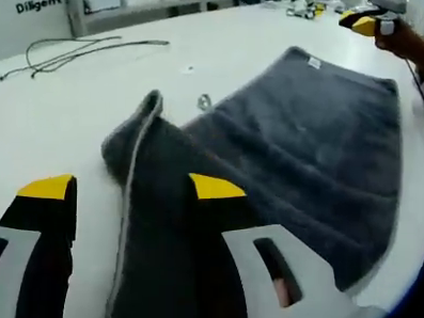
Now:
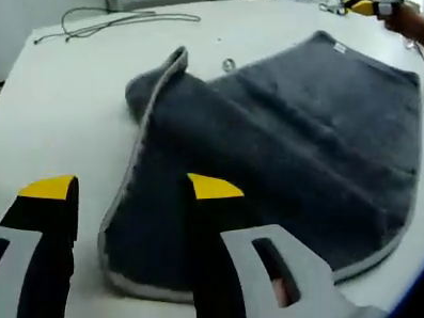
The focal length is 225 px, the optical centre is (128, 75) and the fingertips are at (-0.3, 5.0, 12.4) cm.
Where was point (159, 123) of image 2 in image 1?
[143, 190]
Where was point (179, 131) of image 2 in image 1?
[165, 198]
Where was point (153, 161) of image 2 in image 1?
[143, 230]
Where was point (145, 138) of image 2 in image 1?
[131, 211]
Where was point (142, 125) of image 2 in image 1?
[126, 195]
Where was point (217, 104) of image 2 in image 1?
[198, 157]
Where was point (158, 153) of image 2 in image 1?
[146, 223]
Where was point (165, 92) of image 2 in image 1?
[144, 149]
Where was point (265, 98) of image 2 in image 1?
[246, 141]
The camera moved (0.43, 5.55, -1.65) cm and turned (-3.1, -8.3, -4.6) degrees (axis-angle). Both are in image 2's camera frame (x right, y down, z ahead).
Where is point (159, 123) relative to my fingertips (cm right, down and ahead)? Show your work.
Same point in image 1: (143, 190)
Lens distortion: too large to triangulate
Depth by eye ≈ 21.9 cm
Right of the camera = (x - centre x) × depth / focal length = (159 - 128) × 21.9 / 225 = 3.0 cm
Down from the camera = (y - centre y) × depth / focal length = (123 - 75) × 21.9 / 225 = 4.7 cm
From the fingertips = (right, down, depth) - fingertips = (3.0, 4.7, 21.9) - (-0.3, 5.0, 12.4) = (3.3, -0.3, 9.5) cm
Between the fingers? no
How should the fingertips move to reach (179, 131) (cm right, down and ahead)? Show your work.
Same point in image 1: (165, 198)
Lens distortion: too large to triangulate
Depth by eye ≈ 20.0 cm
Right of the camera ≈ 4.8 cm
Down from the camera ≈ 5.2 cm
From the fingertips = (right, down, depth) - fingertips = (4.8, 5.2, 20.0) - (-0.3, 5.0, 12.4) = (5.1, 0.2, 7.6) cm
Between the fingers? no
